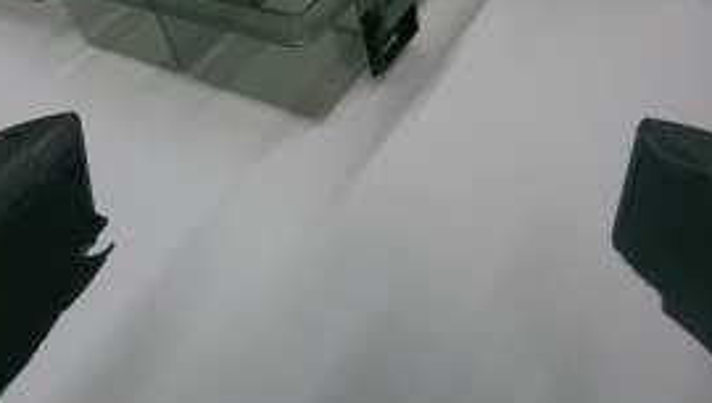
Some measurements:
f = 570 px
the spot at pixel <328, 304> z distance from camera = 0.147 metres.
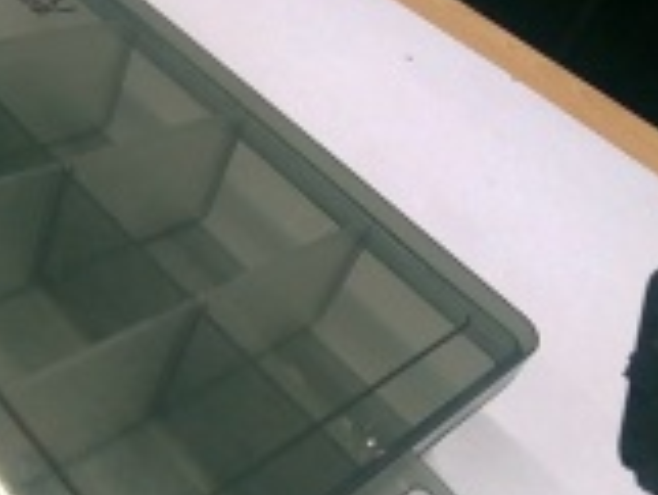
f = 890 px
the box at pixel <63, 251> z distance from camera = 0.214 metres.
